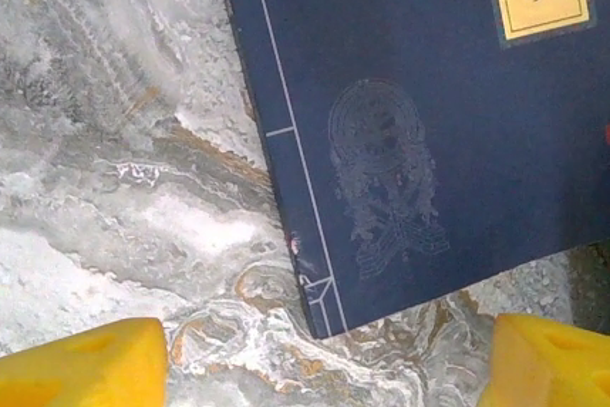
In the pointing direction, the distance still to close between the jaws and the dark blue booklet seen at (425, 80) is 10.5 centimetres.
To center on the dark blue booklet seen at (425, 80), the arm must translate right.
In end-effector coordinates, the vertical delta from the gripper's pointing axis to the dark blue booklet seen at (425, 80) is 1.0 centimetres up.
